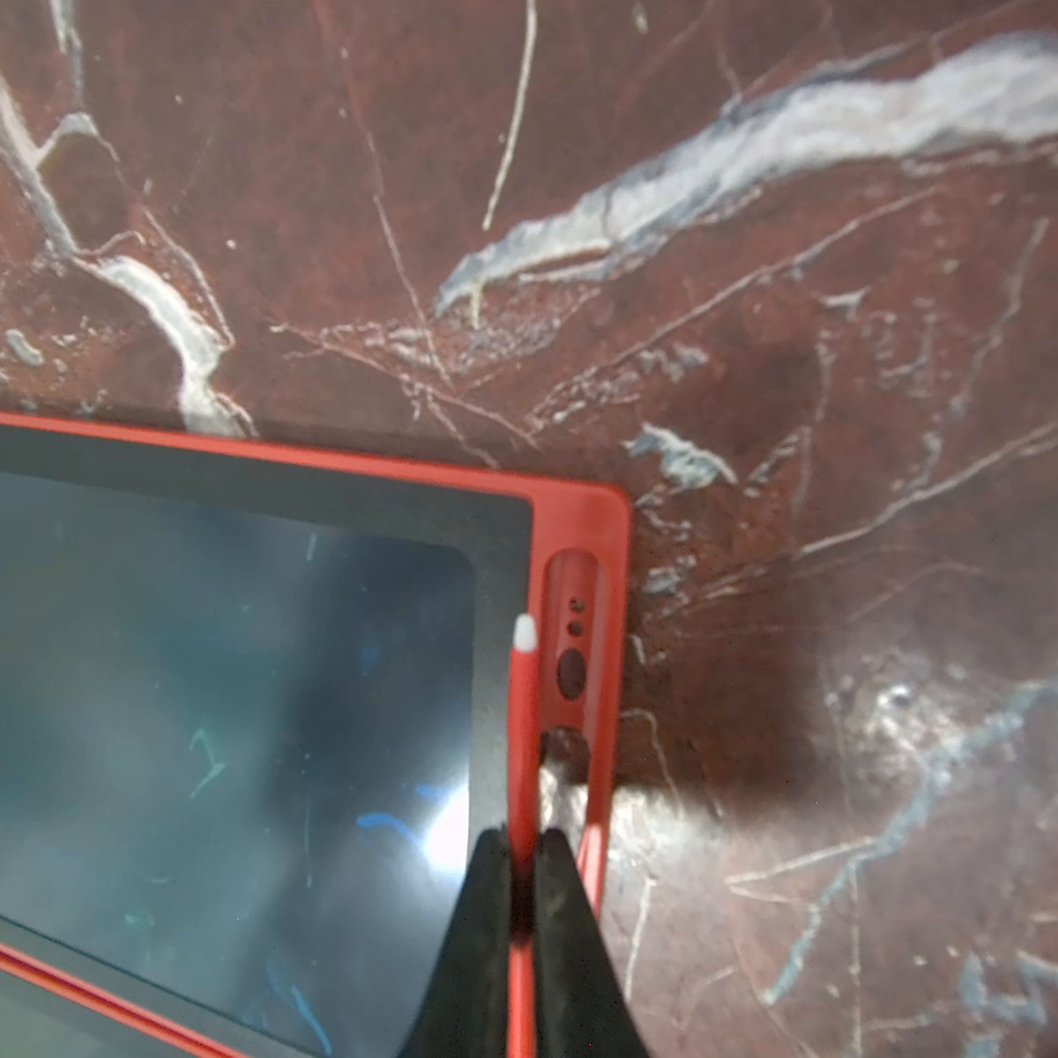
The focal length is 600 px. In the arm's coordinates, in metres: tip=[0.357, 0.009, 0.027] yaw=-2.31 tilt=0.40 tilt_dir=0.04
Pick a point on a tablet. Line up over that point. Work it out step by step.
Tablet: pixel (144, 642)
Spot straight below the gripper: (542, 808)
Gap right in the picture ~ -0.088 m
Gap up in the picture ~ 0.019 m
Picture right, in the arm's axes = (cos(yaw), sin(yaw)) = (cos(-2.31), sin(-2.31)) = (-0.674, -0.739)
Picture up, in the arm's axes = (-sin(yaw), cos(yaw)) = (0.739, -0.674)
Move = gap right * picture right + gap up * picture up = -0.088 * (-0.674, -0.739) + 0.019 * (0.739, -0.674) = (0.073, 0.052) m
Goal = tip + move = (0.357, 0.009) + (0.073, 0.052) = (0.430, 0.061) m
Distance to move = sqrt(0.073**2 + 0.052**2) = 0.090 m
Lined up already (within 0.02 m)? 0.090 >= 0.02, so no
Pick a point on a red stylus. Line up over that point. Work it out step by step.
Red stylus: pixel (521, 697)
Spot straight below the gripper: (542, 808)
Gap right in the picture ~ 0.000 m
Gap up in the picture ~ 0.025 m
Picture right, in the arm's axes = (cos(yaw), sin(yaw)) = (cos(-2.31), sin(-2.31)) = (-0.674, -0.739)
Picture up, in the arm's axes = (-sin(yaw), cos(yaw)) = (0.739, -0.674)
Move = gap right * picture right + gap up * picture up = 0.000 * (-0.674, -0.739) + 0.025 * (0.739, -0.674) = (0.018, -0.017) m
Goal = tip + move = (0.357, 0.009) + (0.018, -0.017) = (0.375, -0.008) m
Distance to move = sqrt(0.018**2 + (-0.017)**2) = 0.025 m
Lined up already (within 0.02 m)? 0.025 >= 0.02, so no
